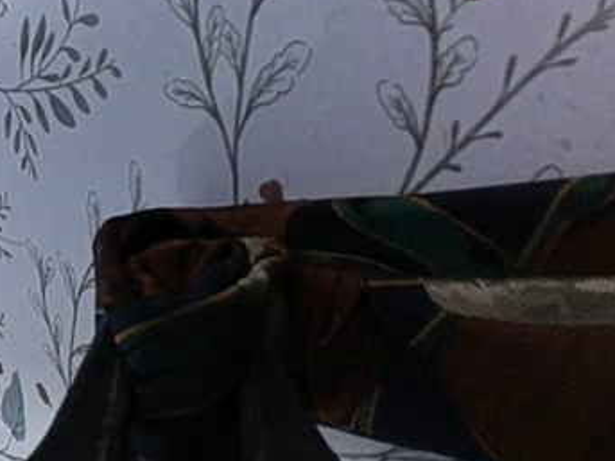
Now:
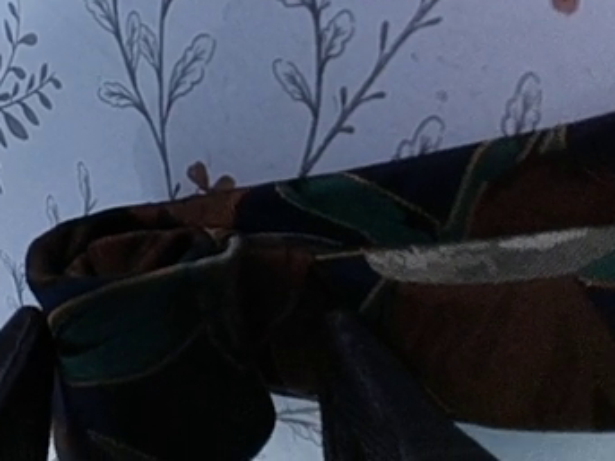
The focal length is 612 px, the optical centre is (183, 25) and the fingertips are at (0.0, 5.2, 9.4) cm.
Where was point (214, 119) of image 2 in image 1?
[299, 135]
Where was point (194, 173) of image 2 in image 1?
[267, 190]
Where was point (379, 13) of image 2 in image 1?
[507, 45]
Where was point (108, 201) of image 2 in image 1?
[155, 204]
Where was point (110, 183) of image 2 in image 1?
[165, 188]
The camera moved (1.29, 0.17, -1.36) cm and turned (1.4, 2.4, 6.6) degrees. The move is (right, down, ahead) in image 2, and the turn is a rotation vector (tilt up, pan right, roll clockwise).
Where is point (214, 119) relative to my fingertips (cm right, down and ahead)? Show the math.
Same point in image 1: (299, 135)
Lens distortion: small
Without the rotation = (299, 135) rotated by (-1.4, -2.4, -6.6) degrees = (286, 137)
Shift in x = 286 - 214 = 72 px
Pixels from centre = 286 - 183 = 103 px
Depth = (focal length * move right - pixels from centre * move ahead) / shift = (612 * 1.29 - 103 * (-1.36)) / 72 = (789.48 - (-140.08)) / 72 = 929.56 / 72 = 12.9 cm
Right of the camera = (x - centre x) * depth / focal length = (214 - 183) * 12.9 / 612 = 0.7 cm
Down from the camera = (y - centre y) * depth / focal length = (119 - 25) * 12.9 / 612 = 2.0 cm
From the fingertips = (right, down, depth) - fingertips = (0.7, 2.0, 12.9) - (0.0, 5.2, 9.4) = (0.7, -3.2, 3.5) cm
Would closing now pinch that exact spot? no
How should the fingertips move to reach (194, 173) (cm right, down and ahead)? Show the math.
Same point in image 1: (267, 190)
Lens distortion: small
Without the rotation = (267, 190) rotated by (-1.4, -2.4, -6.6) degrees = (261, 196)
Shift in x = 261 - 194 = 67 px
Pixels from centre = 261 - 183 = 78 px
Depth = (focal length * move right - pixels from centre * move ahead) / shift = (612 * 1.29 - 78 * (-1.36)) / 67 = (789.48 - (-106.08)) / 67 = 895.56 / 67 = 13.4 cm
Right of the camera = (x - centre x) * depth / focal length = (194 - 183) * 13.4 / 612 = 0.2 cm
Down from the camera = (y - centre y) * depth / focal length = (173 - 25) * 13.4 / 612 = 3.2 cm
From the fingertips = (right, down, depth) - fingertips = (0.2, 3.2, 13.4) - (0.0, 5.2, 9.4) = (0.2, -2.0, 4.0) cm
Would closing now pinch that exact spot? no
